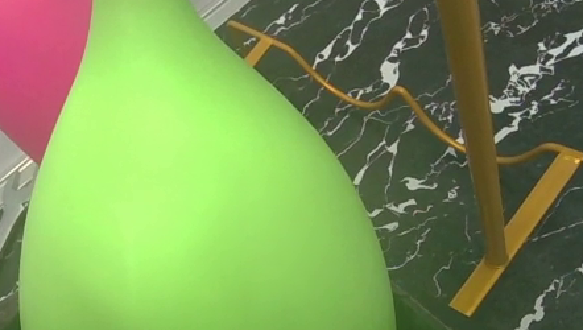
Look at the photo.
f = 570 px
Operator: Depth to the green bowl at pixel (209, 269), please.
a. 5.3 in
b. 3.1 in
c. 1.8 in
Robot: b
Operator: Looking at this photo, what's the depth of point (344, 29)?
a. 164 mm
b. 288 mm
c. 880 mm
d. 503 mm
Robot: d
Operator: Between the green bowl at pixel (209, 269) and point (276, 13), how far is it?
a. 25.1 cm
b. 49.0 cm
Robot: b
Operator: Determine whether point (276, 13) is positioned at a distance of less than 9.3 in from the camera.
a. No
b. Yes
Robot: a
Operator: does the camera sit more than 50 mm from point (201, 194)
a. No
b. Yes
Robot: b
